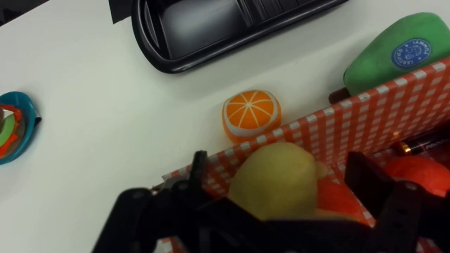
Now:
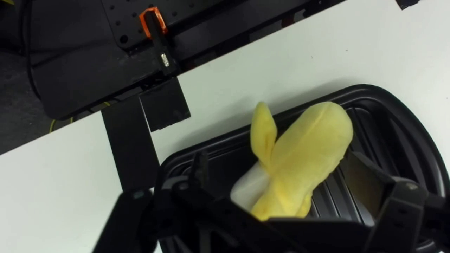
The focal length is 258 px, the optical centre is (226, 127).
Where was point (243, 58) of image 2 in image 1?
out of view
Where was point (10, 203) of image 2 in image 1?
[26, 43]
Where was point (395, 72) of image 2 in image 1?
out of view
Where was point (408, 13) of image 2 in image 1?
out of view
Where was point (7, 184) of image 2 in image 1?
[26, 31]
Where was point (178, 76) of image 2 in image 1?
out of view
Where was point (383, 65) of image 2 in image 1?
out of view
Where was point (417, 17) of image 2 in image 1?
out of view
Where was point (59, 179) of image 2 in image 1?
[65, 21]
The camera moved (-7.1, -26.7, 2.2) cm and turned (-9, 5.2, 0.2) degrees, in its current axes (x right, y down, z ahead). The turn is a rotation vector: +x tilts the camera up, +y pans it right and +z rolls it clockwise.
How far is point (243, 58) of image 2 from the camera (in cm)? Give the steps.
Same point in image 1: out of view, so can't triangulate
Depth by eye: about 28.4 cm
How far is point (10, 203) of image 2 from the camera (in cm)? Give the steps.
Same point in image 1: (26, 43)
Lens distortion: small
Corrected for the turn = (26, 43) rotated by (9, -5.2, -0.2) degrees = (-32, -13)
Disparity in y = -13 - 203 = -216 px
Pixels from centre = -13 - 127 = -140 px
Depth = (focal length * move down - pixels from centre * move ahead) / disparity = (258 * (-26.7) - (-140) * 2.2) / (-216) = (-6888.6 - (-308)) / (-216) = -6580.6 / (-216) = 30.5 cm
